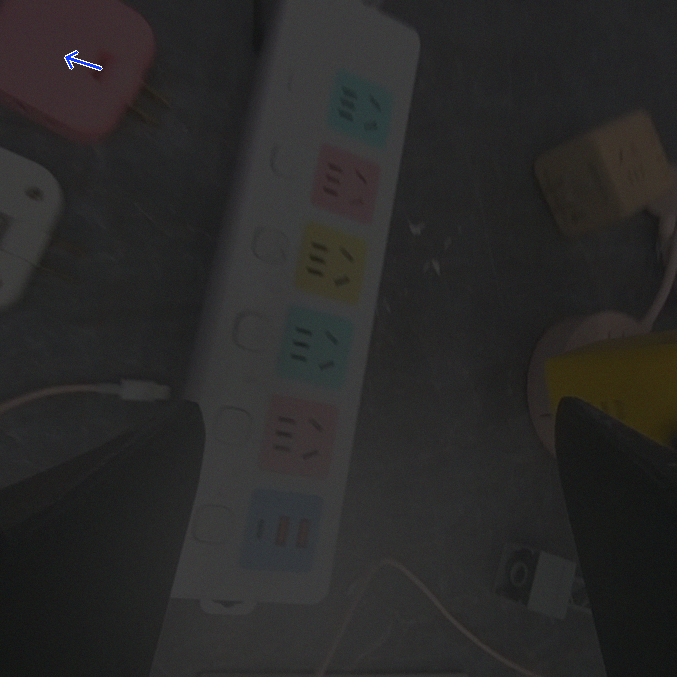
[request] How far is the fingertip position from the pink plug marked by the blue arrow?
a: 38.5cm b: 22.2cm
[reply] b
